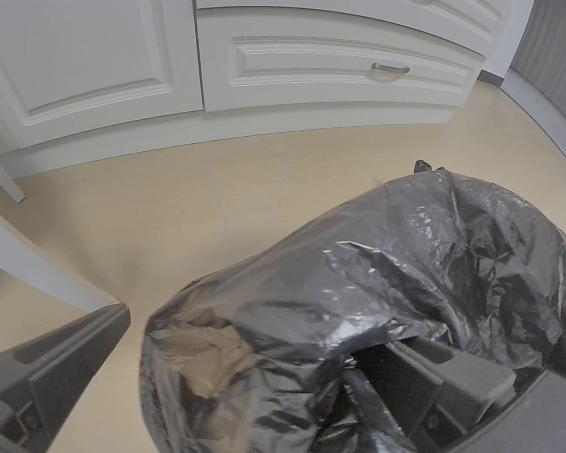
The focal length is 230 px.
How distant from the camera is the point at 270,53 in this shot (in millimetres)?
319

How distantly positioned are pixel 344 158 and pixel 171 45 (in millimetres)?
397

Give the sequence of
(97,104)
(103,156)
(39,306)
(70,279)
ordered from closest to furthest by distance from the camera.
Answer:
(70,279)
(39,306)
(97,104)
(103,156)

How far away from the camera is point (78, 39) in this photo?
0.559 ft

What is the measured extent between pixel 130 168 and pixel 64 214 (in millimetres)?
160

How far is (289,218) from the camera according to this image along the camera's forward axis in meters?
0.38

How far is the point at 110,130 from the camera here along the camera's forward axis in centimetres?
32.5

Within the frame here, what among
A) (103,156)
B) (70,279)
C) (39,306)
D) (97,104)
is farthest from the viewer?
(103,156)

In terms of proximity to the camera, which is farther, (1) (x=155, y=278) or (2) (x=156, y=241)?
(2) (x=156, y=241)

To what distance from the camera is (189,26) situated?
0.768ft

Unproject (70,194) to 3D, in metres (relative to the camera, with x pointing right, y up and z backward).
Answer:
(-0.410, 0.052, -0.318)

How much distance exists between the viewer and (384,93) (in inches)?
18.72

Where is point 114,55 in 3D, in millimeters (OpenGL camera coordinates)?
(-240, 255, -218)

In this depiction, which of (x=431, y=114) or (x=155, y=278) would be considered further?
(x=431, y=114)

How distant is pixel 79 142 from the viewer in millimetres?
313

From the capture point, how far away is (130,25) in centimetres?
19.5

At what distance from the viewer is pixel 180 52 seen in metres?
0.26

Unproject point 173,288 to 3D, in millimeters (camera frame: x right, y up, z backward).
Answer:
(-148, -90, -288)

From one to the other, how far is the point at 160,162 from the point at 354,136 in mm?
453

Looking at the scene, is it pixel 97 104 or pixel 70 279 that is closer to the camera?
pixel 70 279

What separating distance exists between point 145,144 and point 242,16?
1.007ft

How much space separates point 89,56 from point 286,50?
32.5 centimetres

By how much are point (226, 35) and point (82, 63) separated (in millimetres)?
232
